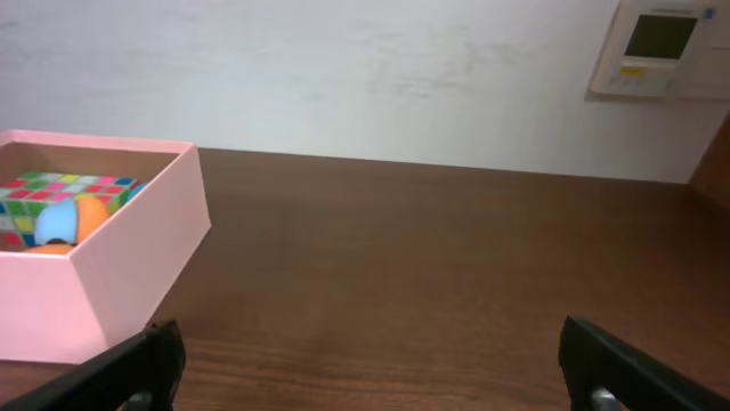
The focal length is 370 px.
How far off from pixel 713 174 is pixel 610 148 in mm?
157

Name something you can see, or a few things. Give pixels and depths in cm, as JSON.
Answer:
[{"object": "wall panel", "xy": [660, 46], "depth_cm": 50.6}]

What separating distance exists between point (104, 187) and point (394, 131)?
0.398 metres

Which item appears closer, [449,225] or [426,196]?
[449,225]

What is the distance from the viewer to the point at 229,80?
56.6 cm

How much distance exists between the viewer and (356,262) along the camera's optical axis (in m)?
0.386

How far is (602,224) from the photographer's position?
0.488 m

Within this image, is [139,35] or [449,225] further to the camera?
[139,35]

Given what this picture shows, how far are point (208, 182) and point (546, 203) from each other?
0.479m

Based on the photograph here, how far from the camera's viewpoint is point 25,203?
343 millimetres

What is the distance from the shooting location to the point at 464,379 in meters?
0.276

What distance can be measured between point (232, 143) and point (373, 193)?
0.879 ft

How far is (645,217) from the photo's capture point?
513 millimetres

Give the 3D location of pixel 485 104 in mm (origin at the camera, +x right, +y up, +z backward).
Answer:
(191, 154, -570)

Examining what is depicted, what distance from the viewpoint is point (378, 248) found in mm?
409

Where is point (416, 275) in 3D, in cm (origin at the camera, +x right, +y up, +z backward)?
(5.6, -7.2, -37.5)

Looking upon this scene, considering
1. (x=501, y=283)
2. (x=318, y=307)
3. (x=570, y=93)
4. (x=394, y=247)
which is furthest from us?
(x=570, y=93)

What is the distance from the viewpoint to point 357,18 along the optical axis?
51.9cm
